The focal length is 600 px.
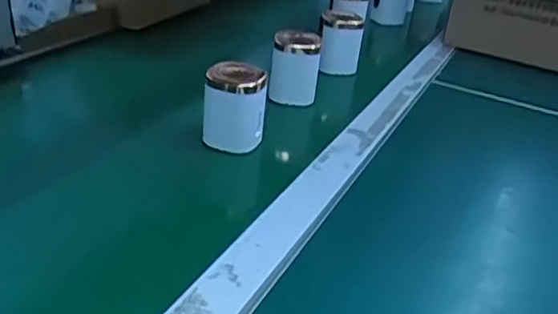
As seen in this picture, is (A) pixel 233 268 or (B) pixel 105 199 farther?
(B) pixel 105 199

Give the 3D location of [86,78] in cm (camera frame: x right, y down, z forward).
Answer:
(-26.7, -11.0, 82.8)

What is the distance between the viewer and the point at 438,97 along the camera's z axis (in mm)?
805

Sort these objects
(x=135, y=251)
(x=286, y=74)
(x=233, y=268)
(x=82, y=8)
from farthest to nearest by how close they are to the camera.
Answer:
1. (x=82, y=8)
2. (x=135, y=251)
3. (x=286, y=74)
4. (x=233, y=268)

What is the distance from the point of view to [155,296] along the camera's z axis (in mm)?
772

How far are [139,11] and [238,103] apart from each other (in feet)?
1.165

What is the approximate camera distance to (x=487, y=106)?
0.801m

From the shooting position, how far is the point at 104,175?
0.734 metres

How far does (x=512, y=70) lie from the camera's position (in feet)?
3.113

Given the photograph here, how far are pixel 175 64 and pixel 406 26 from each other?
1.584 ft

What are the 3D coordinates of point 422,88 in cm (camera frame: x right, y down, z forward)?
(19.2, -9.2, 80.1)

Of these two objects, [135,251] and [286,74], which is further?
[135,251]

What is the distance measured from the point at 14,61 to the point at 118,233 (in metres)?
0.244

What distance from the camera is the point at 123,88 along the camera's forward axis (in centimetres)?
87.8

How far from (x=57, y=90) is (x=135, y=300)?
0.974 ft

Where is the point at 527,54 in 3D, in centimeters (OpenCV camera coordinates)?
(44.9, -18.5, 107.8)

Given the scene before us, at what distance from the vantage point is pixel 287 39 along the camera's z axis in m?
0.707

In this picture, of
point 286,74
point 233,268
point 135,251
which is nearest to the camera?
point 233,268

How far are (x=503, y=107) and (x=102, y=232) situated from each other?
21.74 inches

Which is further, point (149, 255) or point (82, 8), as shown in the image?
point (82, 8)

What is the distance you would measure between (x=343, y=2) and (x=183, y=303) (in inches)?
25.81

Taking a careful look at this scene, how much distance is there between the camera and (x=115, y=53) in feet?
2.805

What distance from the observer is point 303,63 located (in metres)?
0.682
